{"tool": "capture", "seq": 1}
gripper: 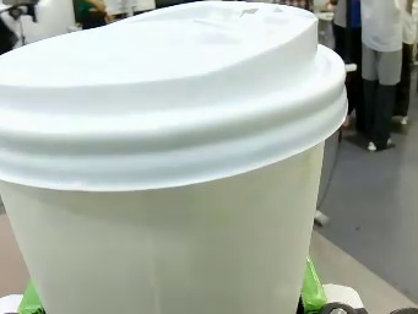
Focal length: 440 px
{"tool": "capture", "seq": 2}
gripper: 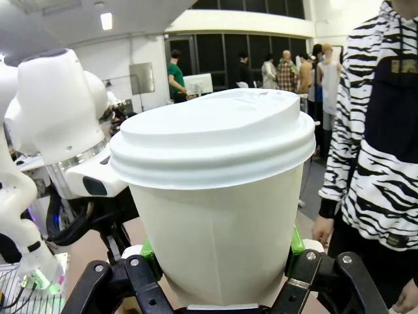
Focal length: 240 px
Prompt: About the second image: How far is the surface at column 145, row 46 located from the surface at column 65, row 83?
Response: Approximately 6160 mm

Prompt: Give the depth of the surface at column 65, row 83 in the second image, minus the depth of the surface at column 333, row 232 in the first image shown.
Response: -2086 mm

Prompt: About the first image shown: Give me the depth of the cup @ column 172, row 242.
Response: Approximately 76 mm

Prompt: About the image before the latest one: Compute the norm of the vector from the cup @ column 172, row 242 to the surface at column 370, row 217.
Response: Approximately 2516 mm

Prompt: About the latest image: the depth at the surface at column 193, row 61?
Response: Approximately 5927 mm

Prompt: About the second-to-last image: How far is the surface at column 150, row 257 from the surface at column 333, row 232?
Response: Approximately 2354 mm

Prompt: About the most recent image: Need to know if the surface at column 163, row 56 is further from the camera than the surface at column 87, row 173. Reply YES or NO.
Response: YES

